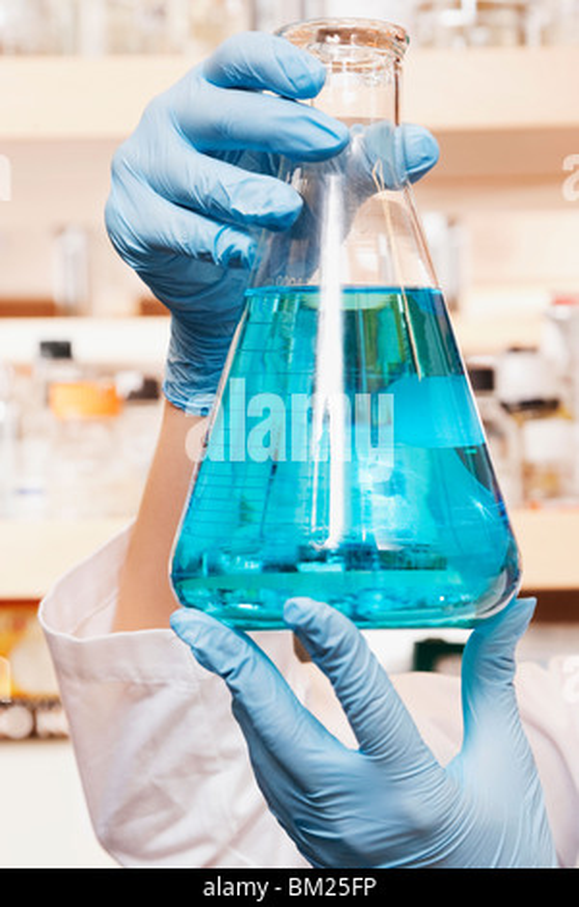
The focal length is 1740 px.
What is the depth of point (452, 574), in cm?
57.1
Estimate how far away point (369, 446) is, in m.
0.579
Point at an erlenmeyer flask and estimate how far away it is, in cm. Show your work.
Position in the image: (346, 402)
Edges: (346, 610), (352, 20)
Span in pixels = √((352 − 346)² + (610 − 20)²) = 590 px
Physical span ≈ 19.9 cm
Distance from the camera = focal length × physical span / span in pixels = 1740 × 19.9 / 590 = 58.7 cm
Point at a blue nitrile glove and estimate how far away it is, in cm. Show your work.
Position in the image: (388, 755)
Edges: (172, 624), (551, 836)
Span in pixels = √((551 − 172)² + (836 − 624)²) = 434 px
Physical span ≈ 16.6 cm
Distance from the camera = focal length × physical span / span in pixels = 1740 × 16.6 / 434 = 66.6 cm
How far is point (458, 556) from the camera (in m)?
0.574
